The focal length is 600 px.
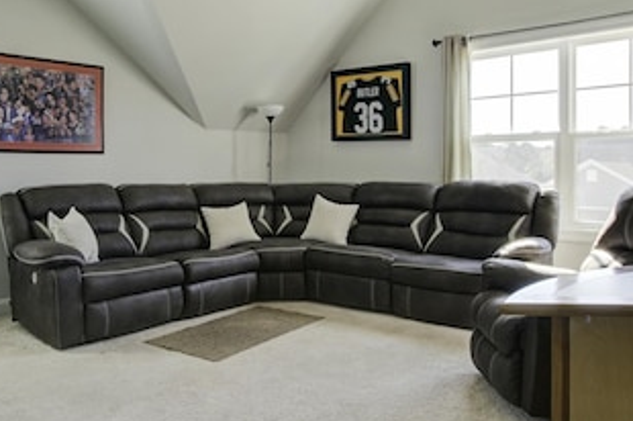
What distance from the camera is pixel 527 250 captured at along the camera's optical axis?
12.9 ft

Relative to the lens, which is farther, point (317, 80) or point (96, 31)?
point (317, 80)

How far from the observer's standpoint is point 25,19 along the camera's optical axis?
14.2 feet

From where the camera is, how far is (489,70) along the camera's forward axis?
5261 mm

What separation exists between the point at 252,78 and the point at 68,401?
350cm

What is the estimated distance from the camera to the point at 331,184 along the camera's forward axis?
563 centimetres

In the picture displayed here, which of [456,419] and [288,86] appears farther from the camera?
[288,86]

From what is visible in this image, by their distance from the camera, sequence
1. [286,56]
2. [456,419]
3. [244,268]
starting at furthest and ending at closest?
[286,56]
[244,268]
[456,419]

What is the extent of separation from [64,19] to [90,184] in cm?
135

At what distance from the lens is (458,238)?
477cm

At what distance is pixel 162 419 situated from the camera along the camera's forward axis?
2.56 meters

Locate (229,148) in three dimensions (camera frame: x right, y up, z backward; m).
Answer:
(-0.90, 0.64, -6.01)

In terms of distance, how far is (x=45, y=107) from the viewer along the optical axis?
4466 mm

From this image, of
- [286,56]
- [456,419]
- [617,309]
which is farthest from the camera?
[286,56]

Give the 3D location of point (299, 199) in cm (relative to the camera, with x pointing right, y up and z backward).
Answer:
(-19, 11, -564)

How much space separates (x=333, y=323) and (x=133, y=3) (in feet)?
8.93

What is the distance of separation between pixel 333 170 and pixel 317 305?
1814 millimetres

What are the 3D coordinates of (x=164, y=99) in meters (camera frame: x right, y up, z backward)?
(-1.41, 1.02, -5.35)

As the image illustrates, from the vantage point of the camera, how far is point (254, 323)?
414 cm

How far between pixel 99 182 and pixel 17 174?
0.65 meters

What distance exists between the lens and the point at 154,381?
301cm

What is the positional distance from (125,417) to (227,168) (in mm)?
3684

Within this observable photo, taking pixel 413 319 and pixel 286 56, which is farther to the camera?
pixel 286 56
